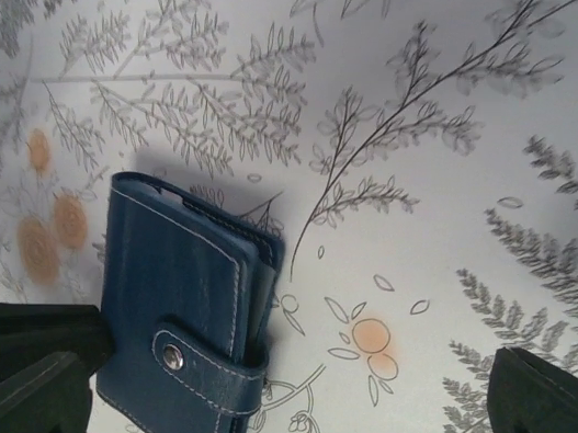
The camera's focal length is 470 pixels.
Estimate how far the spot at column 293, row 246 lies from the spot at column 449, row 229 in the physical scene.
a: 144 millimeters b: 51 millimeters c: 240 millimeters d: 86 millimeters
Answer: b
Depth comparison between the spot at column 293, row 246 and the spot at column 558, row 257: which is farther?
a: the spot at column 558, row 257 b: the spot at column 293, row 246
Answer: b
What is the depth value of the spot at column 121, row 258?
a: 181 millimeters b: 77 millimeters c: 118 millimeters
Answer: a
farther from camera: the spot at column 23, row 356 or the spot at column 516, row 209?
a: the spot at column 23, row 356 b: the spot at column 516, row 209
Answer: a
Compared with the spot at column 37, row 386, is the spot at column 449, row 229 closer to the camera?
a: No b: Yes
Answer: a
